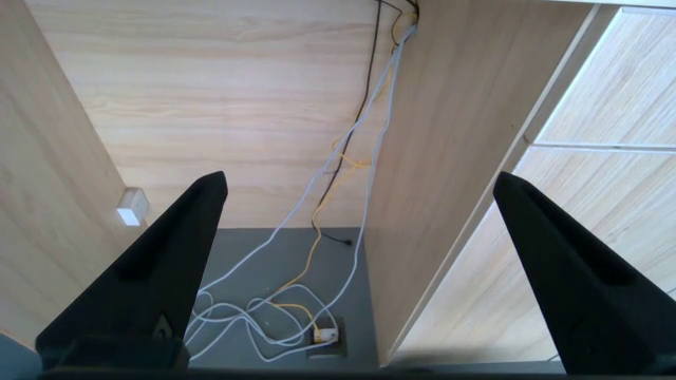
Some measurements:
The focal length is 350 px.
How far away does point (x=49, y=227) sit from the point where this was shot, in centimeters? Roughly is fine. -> 71 centimeters
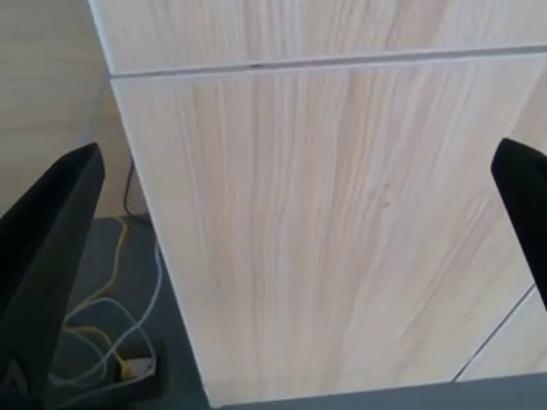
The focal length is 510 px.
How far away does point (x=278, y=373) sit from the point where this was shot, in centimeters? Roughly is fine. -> 89 centimeters
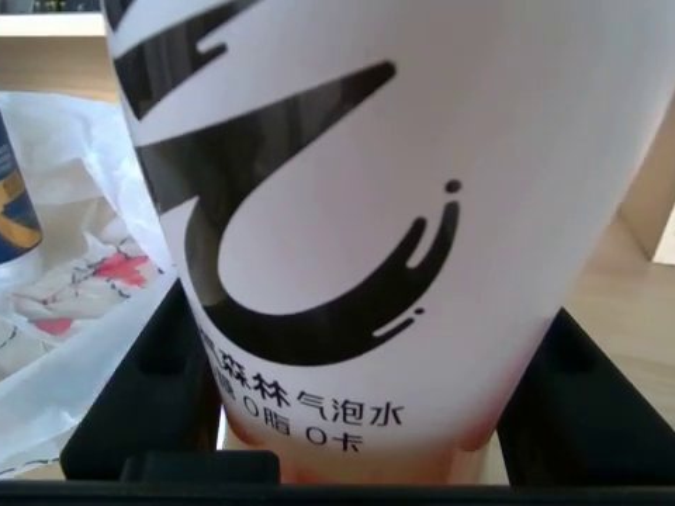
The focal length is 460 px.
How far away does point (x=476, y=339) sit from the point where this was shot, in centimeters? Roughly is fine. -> 6 centimeters
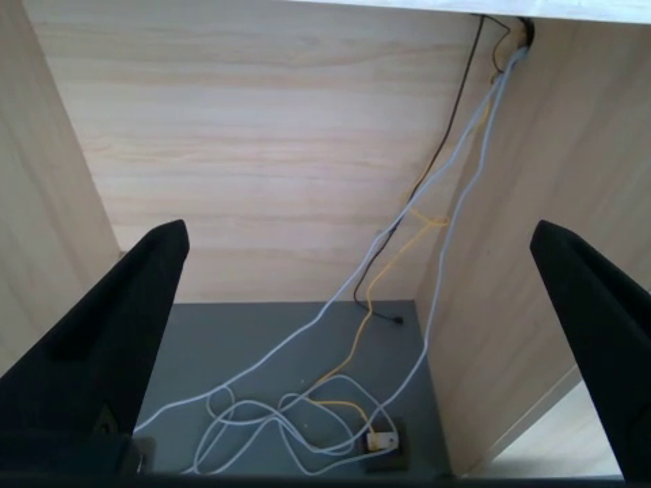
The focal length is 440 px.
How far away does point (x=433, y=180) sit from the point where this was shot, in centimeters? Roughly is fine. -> 90 centimeters
